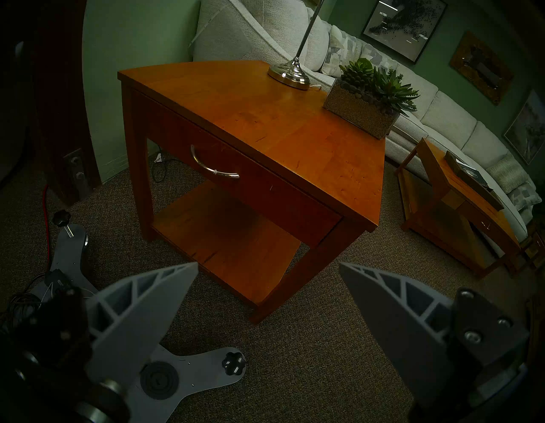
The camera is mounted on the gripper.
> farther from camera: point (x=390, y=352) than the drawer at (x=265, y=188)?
No.
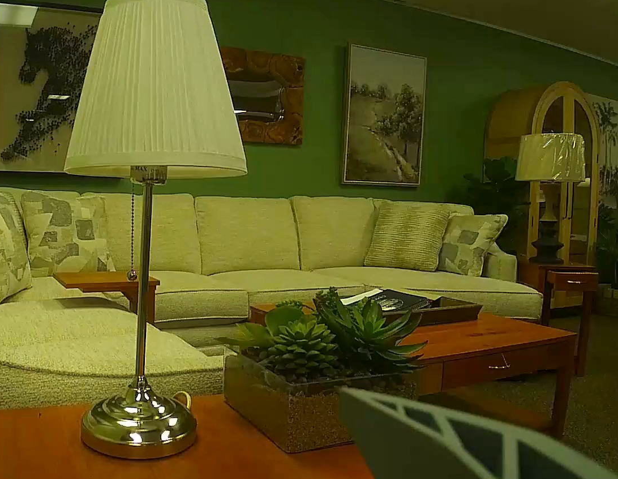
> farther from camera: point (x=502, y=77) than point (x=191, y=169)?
Yes.
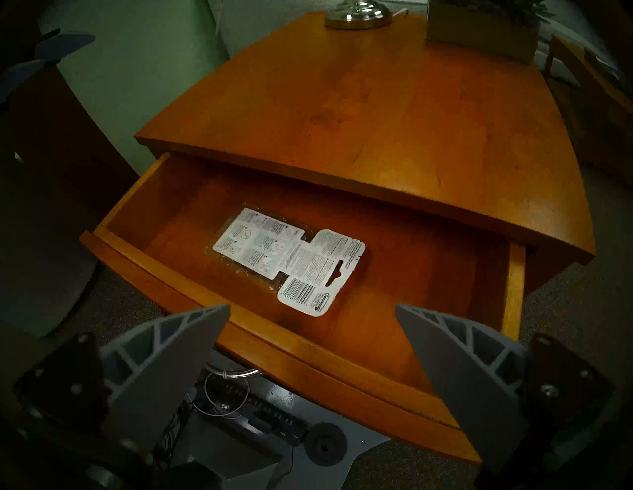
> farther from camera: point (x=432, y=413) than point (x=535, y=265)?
No.
